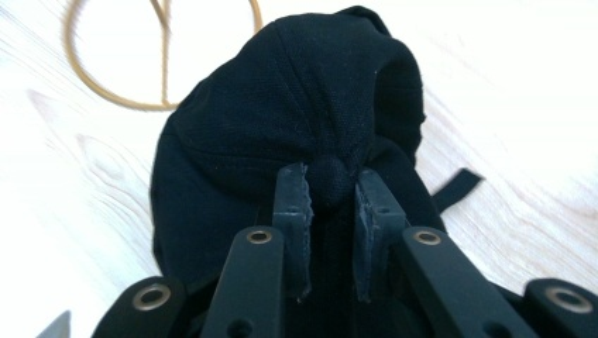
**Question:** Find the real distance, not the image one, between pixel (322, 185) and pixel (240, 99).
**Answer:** about 4.9 cm

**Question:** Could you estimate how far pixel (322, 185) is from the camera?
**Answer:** about 9.6 cm

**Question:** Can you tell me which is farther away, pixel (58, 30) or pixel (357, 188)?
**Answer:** pixel (58, 30)

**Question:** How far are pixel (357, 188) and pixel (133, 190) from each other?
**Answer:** about 18.4 cm

